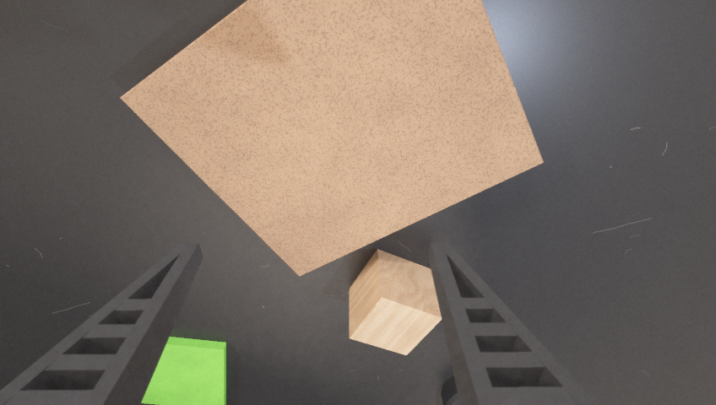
Q1. Work out how far the spot at pixel x=539, y=22 is from the block near x=393, y=304. In millimeters, please.
A1. Approx. 177 millimetres.

Q2. Estimate the camera's range to the block near x=393, y=304. In millimeters, please.
A2. Approx. 245 millimetres.

Q3. What depth would a depth sensor at the camera report for the tile near x=189, y=374 (millimeters)?
A3. Approx. 356 millimetres.

Q4. Distance of the box near x=341, y=117 from the lens (millimeters)?
A4. Approx. 197 millimetres.

Q5. Guess how far the spot at pixel x=699, y=40 is from the lens. In millimeters, please.
A5. Approx. 199 millimetres.

Q6. Find the distance between the spot at pixel x=414, y=9 and the camera. In millimeters, please.
A6. Approx. 169 millimetres.

Q7. Determine the distance from the box near x=341, y=117 to the spot at pixel x=611, y=224. In millimeters, please.
A7. Approx. 208 millimetres.

